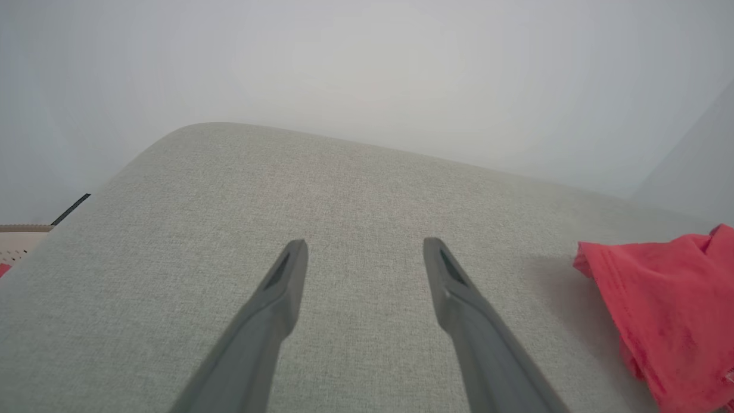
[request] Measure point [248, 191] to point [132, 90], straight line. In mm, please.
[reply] 426
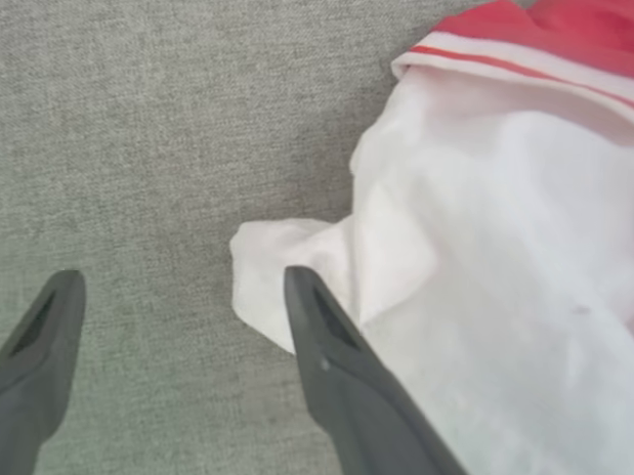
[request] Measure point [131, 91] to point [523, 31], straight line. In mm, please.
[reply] 109
